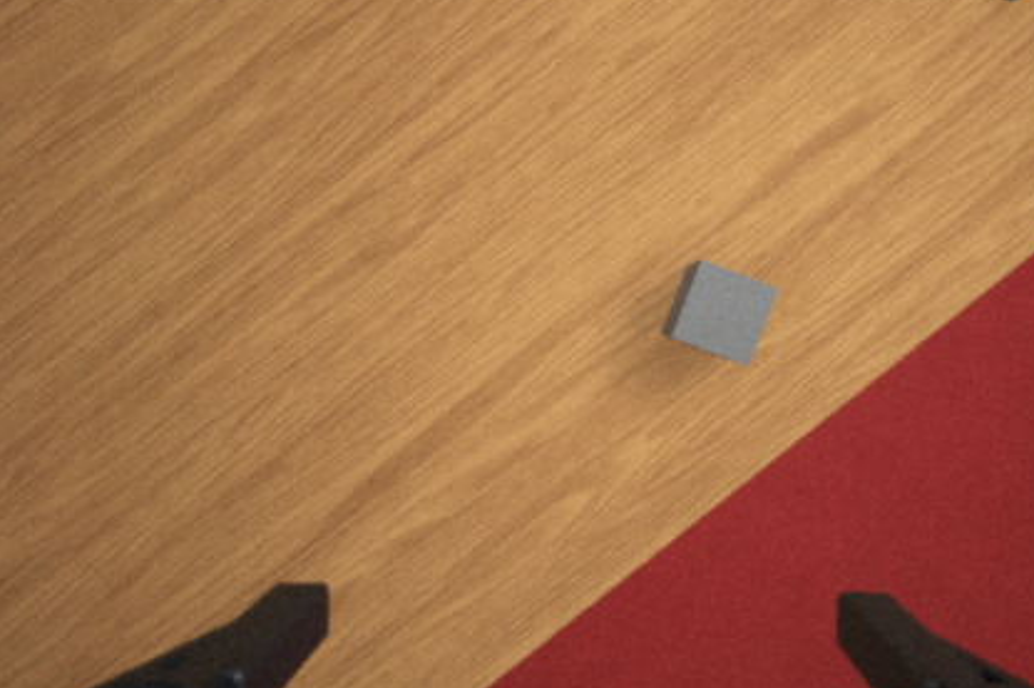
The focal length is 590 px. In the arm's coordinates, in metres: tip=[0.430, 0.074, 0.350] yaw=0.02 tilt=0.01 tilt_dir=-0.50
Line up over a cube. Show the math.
Cube: at (719, 311)
Spot straight below the gripper: (582, 403)
Error right in the image ≈ 0.073 m
Error up in the image ≈ 0.058 m
Image right, in the arm's axes = (cos(yaw), sin(yaw)) = (cos(0.02), sin(0.02)) = (1.000, 0.020)
Image up, in the arm's axes = (-sin(yaw), cos(yaw)) = (-0.020, 1.000)
Move = error right × image right + error up × image up = 0.073 × (1.000, 0.020) + 0.058 × (-0.020, 1.000) = (0.072, 0.059) m
New position = tip + move = (0.430, 0.074) + (0.072, 0.059) = (0.502, 0.133) m
Length of the move = √(0.072² + 0.059²) = 0.093 m
Lined up to begin with (within 0.02 m)? 0.093 ≥ 0.02, so no
